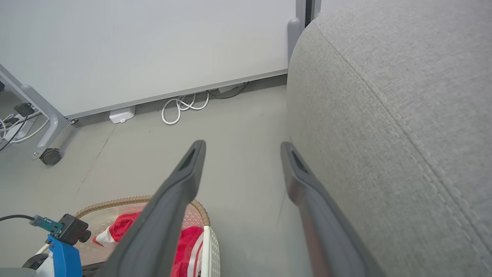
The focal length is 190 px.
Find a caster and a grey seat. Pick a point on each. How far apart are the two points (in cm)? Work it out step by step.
Caster: pixel (50, 158), depth: about 66.8 cm
Grey seat: pixel (390, 79), depth: about 15.5 cm
Difference across the image: about 85.9 cm
Depth difference = 66.8 - 15.5 = 51.3 cm
Total distance = sqrt(difference across the image^2 + depth difference^2) = sqrt(85.9^2 + 51.3^2) = 100.1 cm
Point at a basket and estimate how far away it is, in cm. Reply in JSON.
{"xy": [100, 214], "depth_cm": 35.0}
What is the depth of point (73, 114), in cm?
74.6
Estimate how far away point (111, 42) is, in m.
0.562
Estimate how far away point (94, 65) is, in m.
0.610
